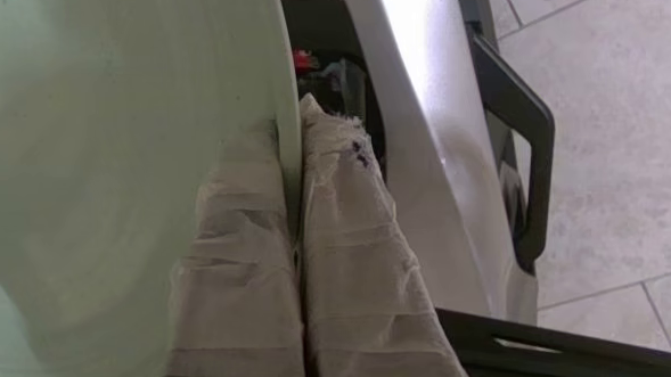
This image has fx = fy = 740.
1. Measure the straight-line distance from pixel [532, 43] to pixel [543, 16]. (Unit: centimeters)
3.1 centimetres
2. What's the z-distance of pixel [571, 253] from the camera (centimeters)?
92.0 centimetres
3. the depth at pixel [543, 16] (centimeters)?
81.4 centimetres
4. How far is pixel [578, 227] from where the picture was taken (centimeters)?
90.4 centimetres
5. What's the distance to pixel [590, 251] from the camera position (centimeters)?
91.2 centimetres
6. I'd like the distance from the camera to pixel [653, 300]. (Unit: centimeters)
91.8 centimetres
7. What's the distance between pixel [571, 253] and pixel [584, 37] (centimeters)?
26.0 centimetres
